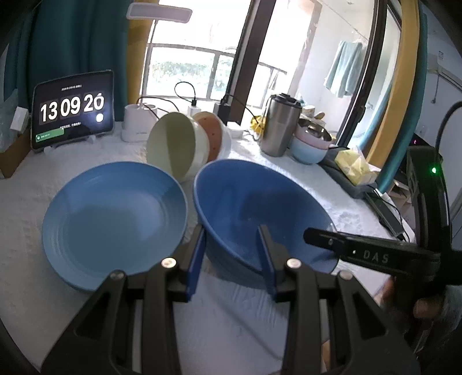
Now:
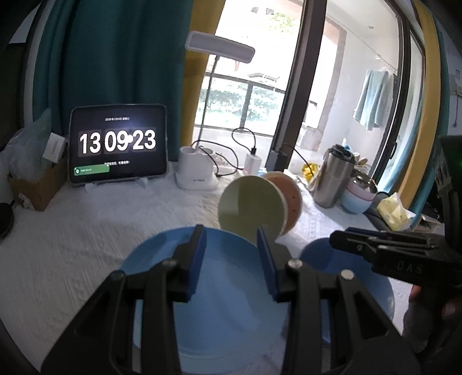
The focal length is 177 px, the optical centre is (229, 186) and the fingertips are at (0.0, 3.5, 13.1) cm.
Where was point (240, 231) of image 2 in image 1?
[166, 167]
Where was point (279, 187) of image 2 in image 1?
[204, 126]
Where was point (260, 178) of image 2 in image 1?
[182, 115]
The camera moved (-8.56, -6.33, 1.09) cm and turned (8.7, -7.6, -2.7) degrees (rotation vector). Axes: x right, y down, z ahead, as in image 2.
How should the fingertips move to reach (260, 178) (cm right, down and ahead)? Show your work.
In image 1: (182, 115)
Lens distortion: too large to triangulate
Depth ~ 25.9 cm
Right of the camera = (x - centre x) * depth / focal length = (260 - 229) * 25.9 / 177 = 4.5 cm
Down from the camera = (y - centre y) * depth / focal length = (178 - 186) * 25.9 / 177 = -1.2 cm
From the fingertips = (right, down, depth) - fingertips = (4.5, -1.2, 25.9) - (0.0, 3.5, 13.1) = (4.5, -4.7, 12.8) cm
Between the fingers? no
